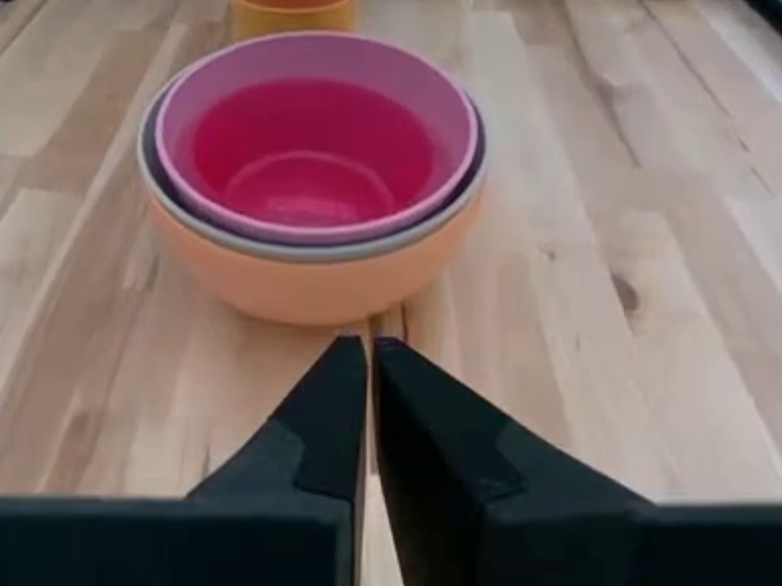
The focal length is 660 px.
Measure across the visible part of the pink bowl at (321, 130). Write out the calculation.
Physical span: about 14.6 cm
Edge pixels: (157, 137), (477, 137)
Span in the image = 477 - 157 = 320 px
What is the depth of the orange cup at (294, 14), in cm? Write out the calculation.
Physical span: about 7.6 cm
Edge pixels: (231, 18), (355, 12)
Span in the image = sqrt((355 - 231)^2 + (18 - 12)^2) = 124 px
Depth = focal length * physical span / span in the image = 660 * 7.6 / 124 = 40.5 cm
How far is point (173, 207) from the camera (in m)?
0.280
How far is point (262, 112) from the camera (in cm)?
36.4
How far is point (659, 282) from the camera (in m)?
0.353
